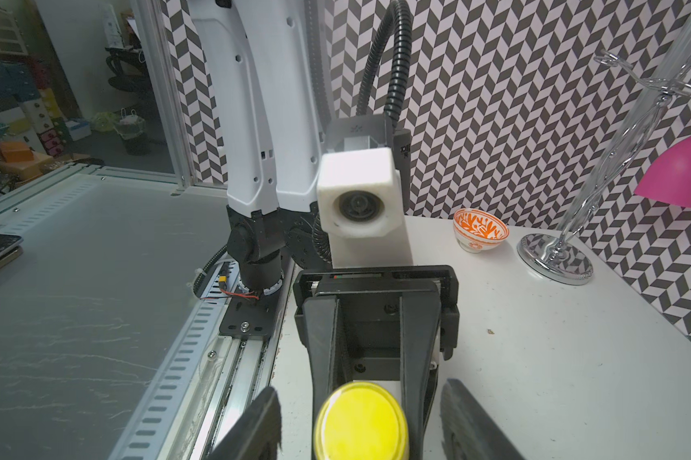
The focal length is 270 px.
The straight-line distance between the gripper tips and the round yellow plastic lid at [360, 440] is 0.013m.
